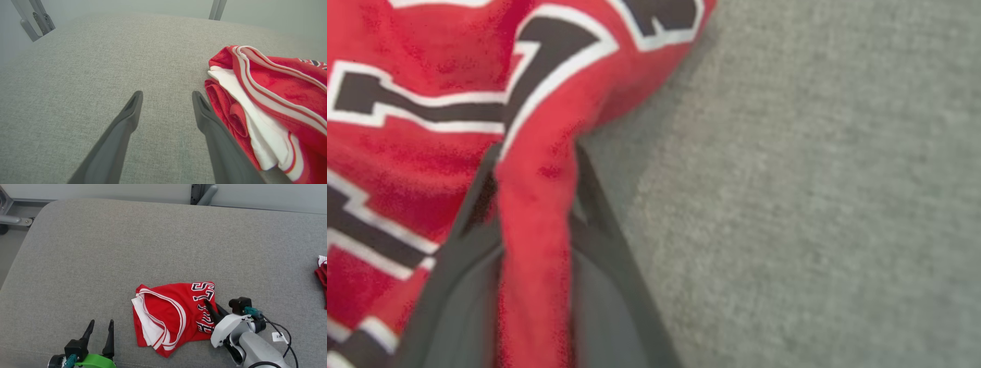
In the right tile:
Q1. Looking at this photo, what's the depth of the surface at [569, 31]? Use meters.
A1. Somewhere near 0.086 m.

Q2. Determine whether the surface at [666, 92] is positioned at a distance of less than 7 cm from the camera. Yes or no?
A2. no

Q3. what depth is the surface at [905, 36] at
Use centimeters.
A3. I'd estimate 11.2 cm.

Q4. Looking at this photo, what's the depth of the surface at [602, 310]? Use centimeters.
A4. About 7.1 cm from the camera.

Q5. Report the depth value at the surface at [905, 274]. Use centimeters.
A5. I'd say 9.6 cm.

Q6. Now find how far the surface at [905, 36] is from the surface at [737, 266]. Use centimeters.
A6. It comes to 5.5 cm.

